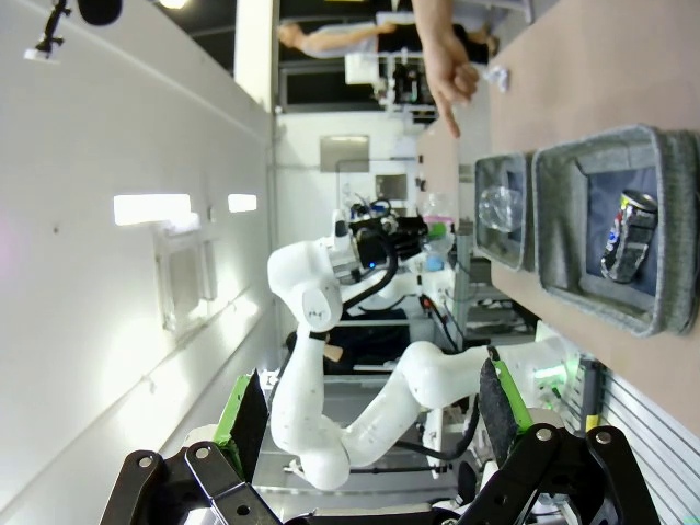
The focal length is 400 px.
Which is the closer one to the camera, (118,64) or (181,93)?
(118,64)

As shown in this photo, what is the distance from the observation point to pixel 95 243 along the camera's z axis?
1886mm

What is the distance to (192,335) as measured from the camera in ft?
9.91

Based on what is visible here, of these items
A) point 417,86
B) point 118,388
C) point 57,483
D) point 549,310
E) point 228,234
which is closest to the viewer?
point 549,310

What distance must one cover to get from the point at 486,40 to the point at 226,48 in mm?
4325

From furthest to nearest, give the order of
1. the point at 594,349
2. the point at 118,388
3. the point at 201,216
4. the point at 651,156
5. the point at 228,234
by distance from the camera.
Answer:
1. the point at 228,234
2. the point at 201,216
3. the point at 118,388
4. the point at 594,349
5. the point at 651,156

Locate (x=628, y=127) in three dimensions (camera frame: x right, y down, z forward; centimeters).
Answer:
(28.5, -14.0, 32.5)

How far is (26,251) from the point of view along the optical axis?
134.7 centimetres

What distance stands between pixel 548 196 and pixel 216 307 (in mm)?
3424

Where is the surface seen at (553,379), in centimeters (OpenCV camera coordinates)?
(48.4, 27.6, 84.0)

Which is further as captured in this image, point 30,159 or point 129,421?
point 129,421

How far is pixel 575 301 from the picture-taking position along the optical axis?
0.49m

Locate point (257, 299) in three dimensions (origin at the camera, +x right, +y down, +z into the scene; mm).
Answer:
(-1135, 457, 4846)

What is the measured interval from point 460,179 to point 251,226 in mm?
3489

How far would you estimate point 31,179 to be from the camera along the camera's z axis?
1368 millimetres

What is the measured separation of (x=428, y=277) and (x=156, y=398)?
6.231 feet

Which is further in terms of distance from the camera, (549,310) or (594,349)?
(549,310)

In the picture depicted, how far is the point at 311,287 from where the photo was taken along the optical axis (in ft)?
2.41

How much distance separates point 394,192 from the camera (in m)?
6.12

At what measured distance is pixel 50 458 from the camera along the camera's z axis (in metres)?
1.30

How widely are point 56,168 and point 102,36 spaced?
888 millimetres

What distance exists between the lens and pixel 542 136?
0.69m

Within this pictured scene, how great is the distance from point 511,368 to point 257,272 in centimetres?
435.0
